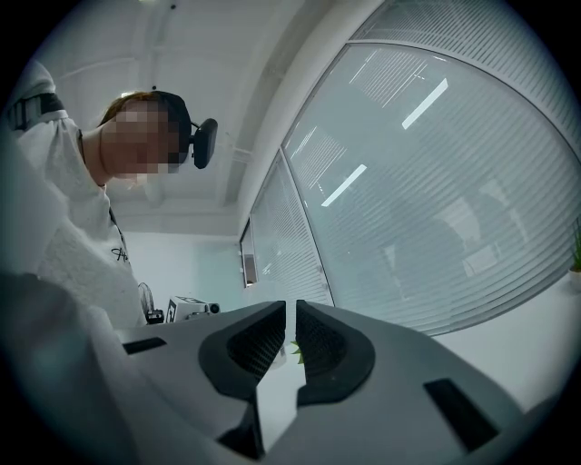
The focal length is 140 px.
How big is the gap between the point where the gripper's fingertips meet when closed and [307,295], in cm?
73.9

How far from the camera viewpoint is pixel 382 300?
1.355 feet

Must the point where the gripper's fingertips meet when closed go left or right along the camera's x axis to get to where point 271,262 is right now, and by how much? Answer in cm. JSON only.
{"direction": "left", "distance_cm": 18.2}

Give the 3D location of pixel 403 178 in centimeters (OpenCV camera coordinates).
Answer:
(36.4, -18.1, 36.4)

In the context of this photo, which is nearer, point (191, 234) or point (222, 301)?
point (222, 301)

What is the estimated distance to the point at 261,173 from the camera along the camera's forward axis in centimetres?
148.6

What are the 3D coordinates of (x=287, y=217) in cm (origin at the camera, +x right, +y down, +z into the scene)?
(-4.2, -11.7, 101.0)

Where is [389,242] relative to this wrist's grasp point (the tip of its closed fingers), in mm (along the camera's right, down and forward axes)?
(336, -24, 304)

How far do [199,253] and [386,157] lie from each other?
260.9 centimetres

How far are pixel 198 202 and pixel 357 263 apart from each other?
311.8cm

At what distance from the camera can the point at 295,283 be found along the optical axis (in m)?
0.879

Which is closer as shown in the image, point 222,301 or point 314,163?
point 314,163

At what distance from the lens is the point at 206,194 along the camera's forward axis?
2552mm

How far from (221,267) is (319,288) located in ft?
6.499

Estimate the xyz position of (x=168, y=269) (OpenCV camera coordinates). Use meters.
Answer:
(-1.951, 0.563, 1.681)

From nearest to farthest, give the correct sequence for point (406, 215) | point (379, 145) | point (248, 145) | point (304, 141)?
1. point (406, 215)
2. point (379, 145)
3. point (304, 141)
4. point (248, 145)

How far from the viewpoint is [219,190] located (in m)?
2.444

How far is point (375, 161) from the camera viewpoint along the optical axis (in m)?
0.447

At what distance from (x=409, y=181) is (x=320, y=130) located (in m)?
0.615

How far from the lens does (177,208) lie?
2.251 m

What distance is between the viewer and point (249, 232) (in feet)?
7.102

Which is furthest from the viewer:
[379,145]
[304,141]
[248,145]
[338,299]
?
[248,145]

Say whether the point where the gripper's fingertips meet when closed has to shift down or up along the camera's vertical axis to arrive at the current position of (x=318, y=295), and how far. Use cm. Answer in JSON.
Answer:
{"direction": "down", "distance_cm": 27.9}

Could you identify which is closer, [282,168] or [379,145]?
[379,145]

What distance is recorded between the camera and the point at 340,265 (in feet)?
1.929

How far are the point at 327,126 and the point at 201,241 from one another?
2.489 metres

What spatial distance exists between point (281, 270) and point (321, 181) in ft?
2.317
